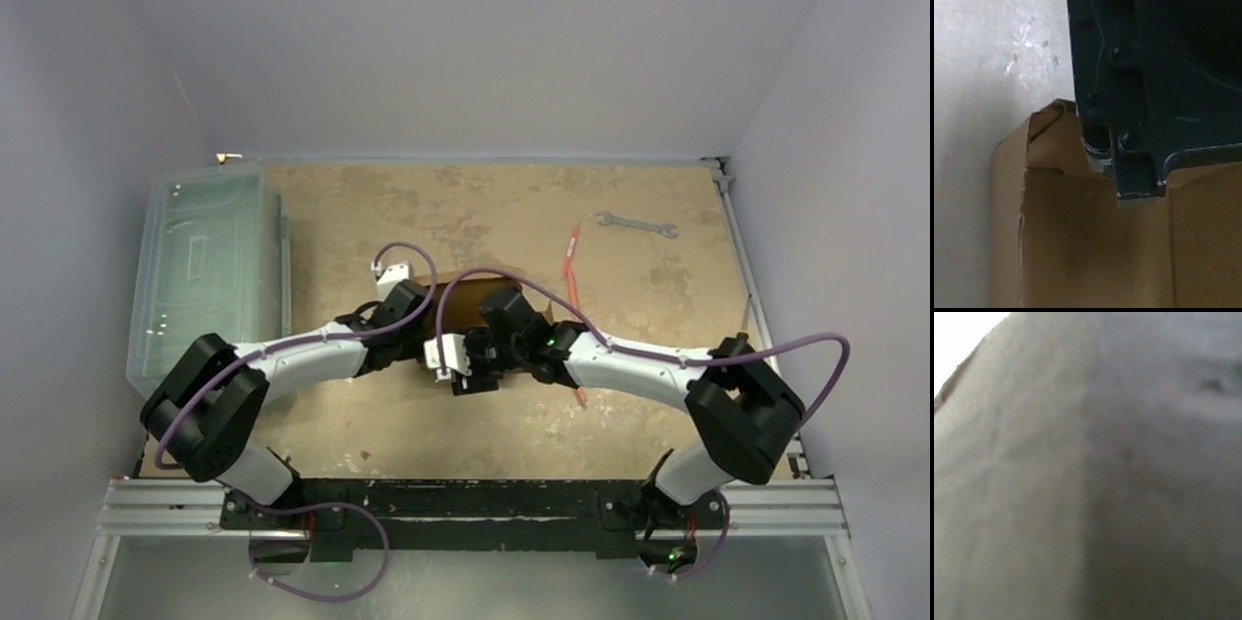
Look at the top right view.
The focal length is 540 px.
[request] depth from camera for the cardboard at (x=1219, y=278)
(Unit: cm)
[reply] 23.0 cm
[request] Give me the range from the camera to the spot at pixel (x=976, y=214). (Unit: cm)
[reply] 21.3 cm
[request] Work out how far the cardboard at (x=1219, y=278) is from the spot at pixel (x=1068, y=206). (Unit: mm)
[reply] 68 mm
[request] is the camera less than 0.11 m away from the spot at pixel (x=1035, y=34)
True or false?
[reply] False
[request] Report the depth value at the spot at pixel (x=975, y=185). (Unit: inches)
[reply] 8.4 in
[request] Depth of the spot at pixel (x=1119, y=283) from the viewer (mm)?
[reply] 239 mm
